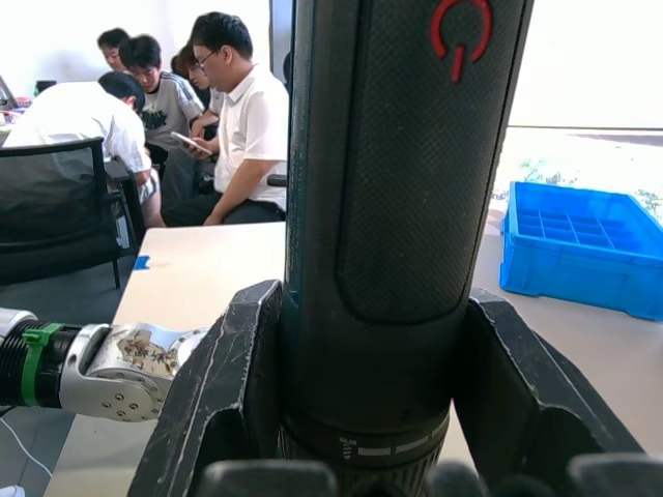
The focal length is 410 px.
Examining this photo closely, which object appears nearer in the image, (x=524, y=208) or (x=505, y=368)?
(x=505, y=368)

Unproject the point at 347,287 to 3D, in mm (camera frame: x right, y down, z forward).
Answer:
(2, 6, 64)

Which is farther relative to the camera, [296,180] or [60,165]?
[60,165]

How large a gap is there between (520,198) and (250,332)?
72.5 centimetres

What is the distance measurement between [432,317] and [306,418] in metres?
0.031

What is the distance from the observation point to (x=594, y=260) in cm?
46.5

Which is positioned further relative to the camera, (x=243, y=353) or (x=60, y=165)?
(x=60, y=165)

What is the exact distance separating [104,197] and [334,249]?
4.811 ft

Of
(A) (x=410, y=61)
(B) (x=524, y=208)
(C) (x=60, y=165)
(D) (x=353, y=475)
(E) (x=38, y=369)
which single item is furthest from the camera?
(C) (x=60, y=165)

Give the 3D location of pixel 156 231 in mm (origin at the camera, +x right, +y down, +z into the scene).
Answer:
(-284, -25, 666)

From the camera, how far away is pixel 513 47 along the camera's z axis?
0.185ft

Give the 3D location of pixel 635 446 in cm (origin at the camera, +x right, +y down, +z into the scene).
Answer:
(3.9, 2.6, 5.3)

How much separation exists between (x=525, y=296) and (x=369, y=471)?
0.490 m

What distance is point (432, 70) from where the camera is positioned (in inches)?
2.13

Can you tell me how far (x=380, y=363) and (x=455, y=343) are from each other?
1.6 cm

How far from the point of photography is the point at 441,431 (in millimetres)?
84

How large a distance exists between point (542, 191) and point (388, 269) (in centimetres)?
73.0

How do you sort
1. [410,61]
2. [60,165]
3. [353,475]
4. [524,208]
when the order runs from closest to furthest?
[410,61] < [353,475] < [524,208] < [60,165]

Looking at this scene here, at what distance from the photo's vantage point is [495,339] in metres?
0.068

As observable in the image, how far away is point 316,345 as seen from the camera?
7.0 cm

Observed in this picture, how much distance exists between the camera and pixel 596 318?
469 mm

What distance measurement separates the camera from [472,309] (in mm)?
77

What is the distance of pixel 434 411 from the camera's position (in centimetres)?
7.8
